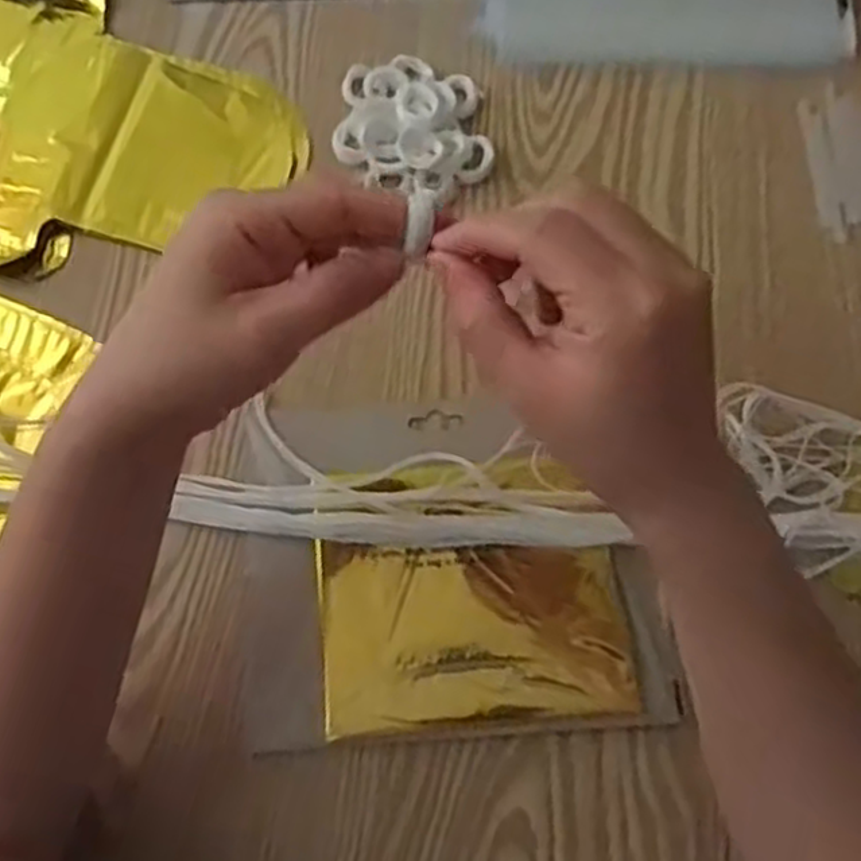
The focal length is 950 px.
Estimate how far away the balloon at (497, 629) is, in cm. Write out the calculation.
Opposite edges: (319, 643), (632, 629)
Physical size ≈ 14.6 cm
Size in pixels = √((632 − 319)² + (643 − 629)²) = 313 px
Distance = focal length × physical size ÷ size in pixels = 950 × 14.6 ÷ 313 = 44.3 cm
